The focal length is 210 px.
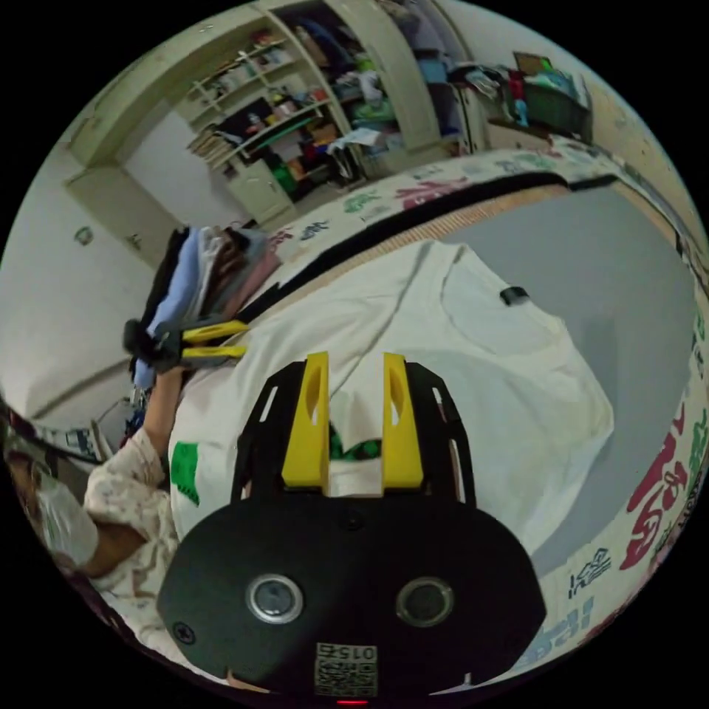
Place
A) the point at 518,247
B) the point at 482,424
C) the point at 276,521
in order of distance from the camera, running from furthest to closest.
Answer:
the point at 518,247
the point at 482,424
the point at 276,521

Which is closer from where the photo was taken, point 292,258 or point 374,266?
point 374,266

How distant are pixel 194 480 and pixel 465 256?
2.468 ft

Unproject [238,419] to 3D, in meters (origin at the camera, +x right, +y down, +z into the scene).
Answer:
(-0.222, 0.118, 0.370)

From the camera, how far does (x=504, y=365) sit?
0.25m

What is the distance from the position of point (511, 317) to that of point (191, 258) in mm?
743

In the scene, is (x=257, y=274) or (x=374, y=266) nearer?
(x=374, y=266)

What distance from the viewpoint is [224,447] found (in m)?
0.35

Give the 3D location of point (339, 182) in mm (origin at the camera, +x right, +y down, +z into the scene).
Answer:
(-151, -2478, 2288)

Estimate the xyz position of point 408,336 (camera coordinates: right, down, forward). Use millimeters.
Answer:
(92, -38, 322)

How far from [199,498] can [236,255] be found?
635 millimetres

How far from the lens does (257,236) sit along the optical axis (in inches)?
21.41

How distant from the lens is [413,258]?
0.38 metres

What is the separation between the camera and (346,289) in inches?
16.44

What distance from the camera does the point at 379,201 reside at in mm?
591

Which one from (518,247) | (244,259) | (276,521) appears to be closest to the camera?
(276,521)

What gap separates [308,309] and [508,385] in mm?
393

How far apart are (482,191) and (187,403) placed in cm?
105.4

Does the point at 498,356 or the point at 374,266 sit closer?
the point at 498,356

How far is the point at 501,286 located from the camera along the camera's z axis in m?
0.29

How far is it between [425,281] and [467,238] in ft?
0.58

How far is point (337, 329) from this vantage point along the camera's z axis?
381mm

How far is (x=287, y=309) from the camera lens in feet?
1.53
